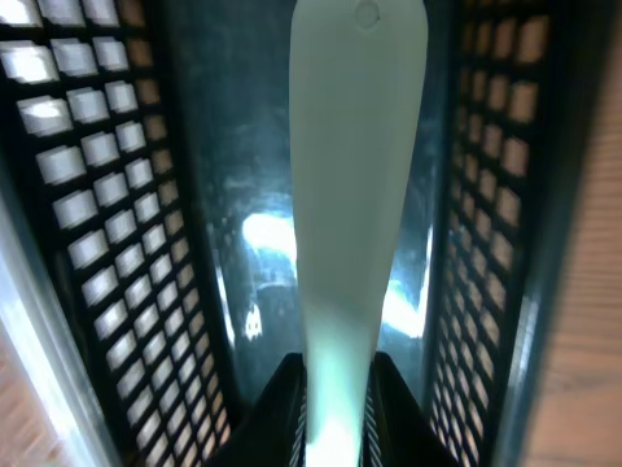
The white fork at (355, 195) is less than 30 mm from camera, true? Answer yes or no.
No
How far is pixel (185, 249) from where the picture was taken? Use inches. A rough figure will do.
7 in
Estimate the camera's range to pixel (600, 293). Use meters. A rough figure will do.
0.18 m
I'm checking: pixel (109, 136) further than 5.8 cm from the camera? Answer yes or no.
Yes
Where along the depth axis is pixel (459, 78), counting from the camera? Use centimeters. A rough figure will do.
14 cm
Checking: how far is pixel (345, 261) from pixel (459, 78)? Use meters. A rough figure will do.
0.10 m
